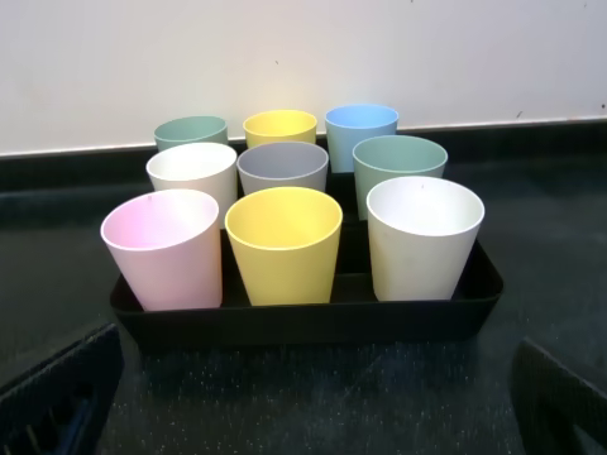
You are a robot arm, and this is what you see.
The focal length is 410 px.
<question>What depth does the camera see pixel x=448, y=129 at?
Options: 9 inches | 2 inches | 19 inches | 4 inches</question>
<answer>19 inches</answer>
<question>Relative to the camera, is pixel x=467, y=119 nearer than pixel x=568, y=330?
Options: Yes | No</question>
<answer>No</answer>
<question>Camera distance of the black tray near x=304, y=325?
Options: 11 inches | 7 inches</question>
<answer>11 inches</answer>
